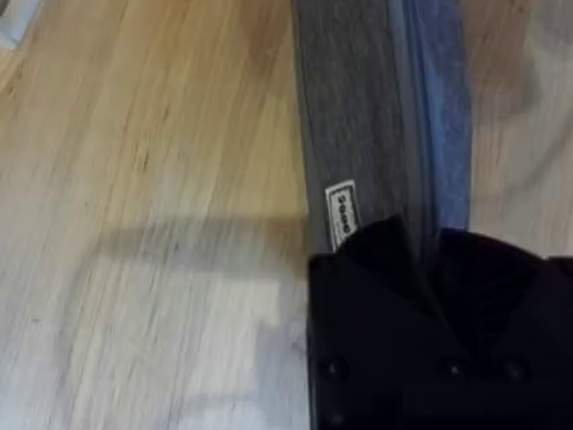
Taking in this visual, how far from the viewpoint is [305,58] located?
254mm

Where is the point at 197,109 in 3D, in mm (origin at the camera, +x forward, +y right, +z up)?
(279, -50, 60)

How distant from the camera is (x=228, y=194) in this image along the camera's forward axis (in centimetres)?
27.4

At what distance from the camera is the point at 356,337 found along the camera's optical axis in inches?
4.61

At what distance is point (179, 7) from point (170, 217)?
0.405 feet

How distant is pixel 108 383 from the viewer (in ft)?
0.86

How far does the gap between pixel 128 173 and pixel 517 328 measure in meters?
0.22

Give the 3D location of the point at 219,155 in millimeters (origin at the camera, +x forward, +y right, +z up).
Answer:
(276, -38, 33)

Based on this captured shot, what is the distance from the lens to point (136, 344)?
264 millimetres

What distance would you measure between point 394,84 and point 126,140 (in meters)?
0.15

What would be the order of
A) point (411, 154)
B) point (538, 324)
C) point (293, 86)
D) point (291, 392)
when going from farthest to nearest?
point (293, 86)
point (291, 392)
point (411, 154)
point (538, 324)

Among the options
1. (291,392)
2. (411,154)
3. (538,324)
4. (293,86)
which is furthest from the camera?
(293,86)

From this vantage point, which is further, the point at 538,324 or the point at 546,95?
the point at 546,95

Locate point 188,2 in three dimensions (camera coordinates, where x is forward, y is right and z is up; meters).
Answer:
(0.287, -0.057, 0.124)

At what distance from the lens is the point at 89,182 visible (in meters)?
0.27

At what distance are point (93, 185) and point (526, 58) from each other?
0.849ft

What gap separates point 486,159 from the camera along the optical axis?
277 millimetres

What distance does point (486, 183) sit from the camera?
27.5cm

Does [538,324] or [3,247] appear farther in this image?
[3,247]

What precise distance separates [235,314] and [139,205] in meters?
0.08

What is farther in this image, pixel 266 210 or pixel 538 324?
pixel 266 210

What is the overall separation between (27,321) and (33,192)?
7.0cm

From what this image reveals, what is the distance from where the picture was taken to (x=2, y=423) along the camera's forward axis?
0.852ft
